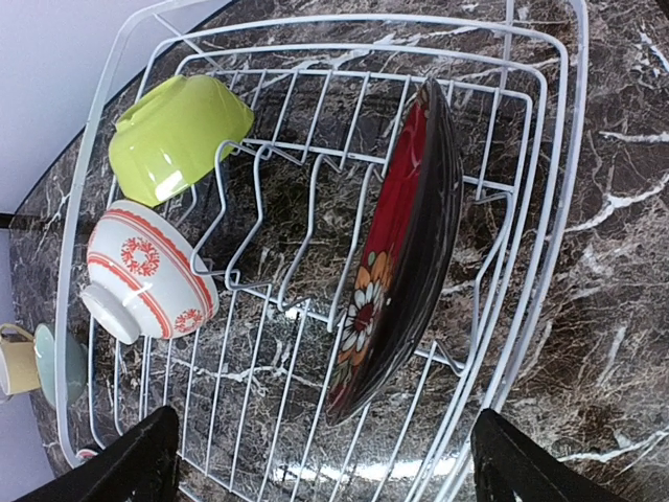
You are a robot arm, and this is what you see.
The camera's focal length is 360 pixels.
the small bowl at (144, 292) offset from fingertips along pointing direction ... 10.6 centimetres
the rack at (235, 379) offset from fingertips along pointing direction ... 15.5 centimetres
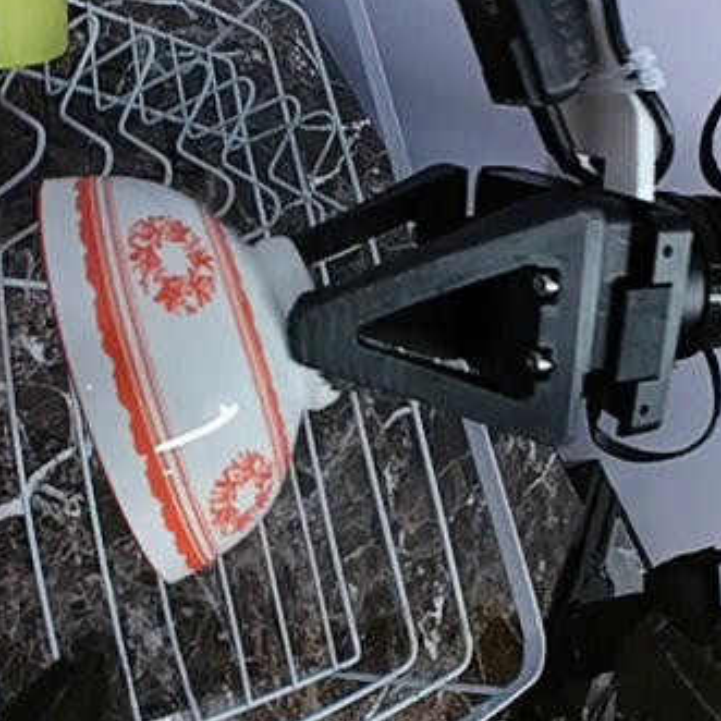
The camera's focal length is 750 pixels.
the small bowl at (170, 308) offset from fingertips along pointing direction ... 7.4 centimetres
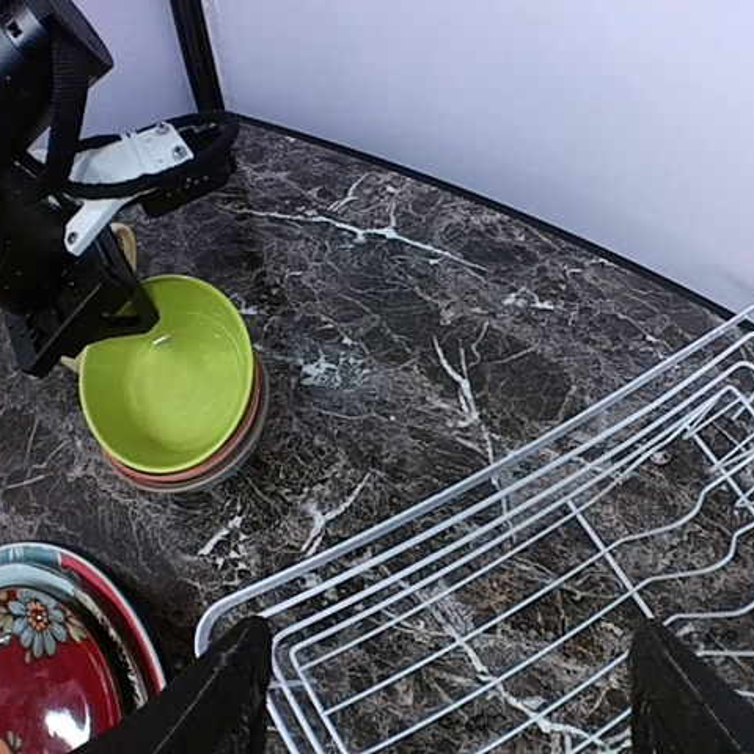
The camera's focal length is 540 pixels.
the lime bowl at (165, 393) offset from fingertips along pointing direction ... 21.5 centimetres
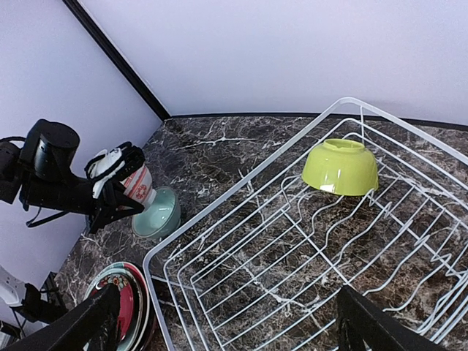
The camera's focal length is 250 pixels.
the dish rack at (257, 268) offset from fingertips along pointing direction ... 21.4 centimetres
